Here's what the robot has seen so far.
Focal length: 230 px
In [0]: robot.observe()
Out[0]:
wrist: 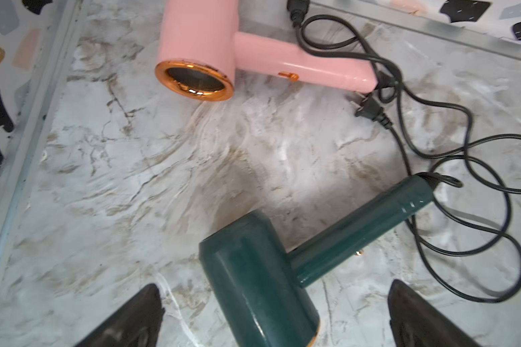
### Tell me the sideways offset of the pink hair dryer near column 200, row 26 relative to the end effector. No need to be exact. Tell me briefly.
66mm left or so.

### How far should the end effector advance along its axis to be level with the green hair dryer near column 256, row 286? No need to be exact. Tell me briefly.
The green hair dryer near column 256, row 286 is 60mm ahead.

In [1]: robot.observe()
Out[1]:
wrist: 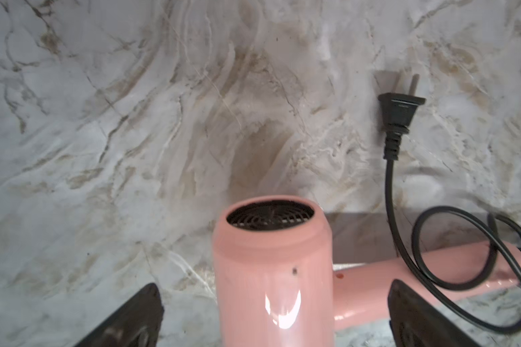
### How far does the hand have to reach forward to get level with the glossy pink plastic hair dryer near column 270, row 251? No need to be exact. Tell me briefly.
Around 20mm forward.

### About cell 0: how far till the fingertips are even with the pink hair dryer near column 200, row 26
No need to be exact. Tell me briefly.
Around 171mm forward.

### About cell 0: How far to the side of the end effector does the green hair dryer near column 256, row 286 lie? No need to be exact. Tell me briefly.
Just about 15mm left.

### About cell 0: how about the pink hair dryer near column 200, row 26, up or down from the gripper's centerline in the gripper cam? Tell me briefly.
Needs to go up.

